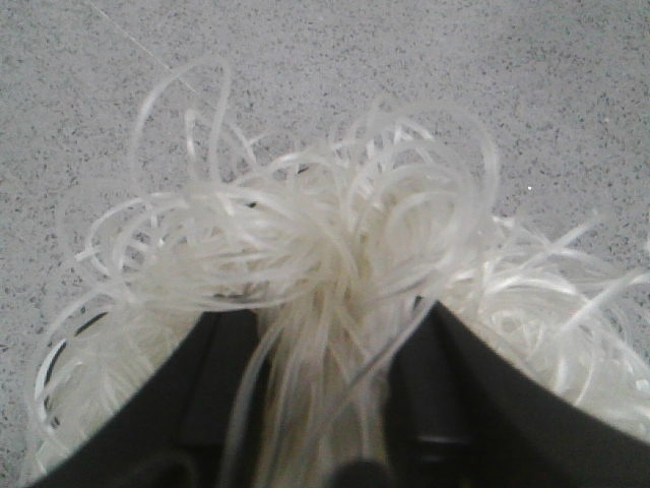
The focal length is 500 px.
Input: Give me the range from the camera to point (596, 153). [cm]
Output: roughly 25.5cm
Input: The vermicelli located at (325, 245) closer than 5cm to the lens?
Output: no
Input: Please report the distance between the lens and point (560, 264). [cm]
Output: roughly 22.1cm
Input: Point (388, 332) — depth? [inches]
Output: roughly 4.2in
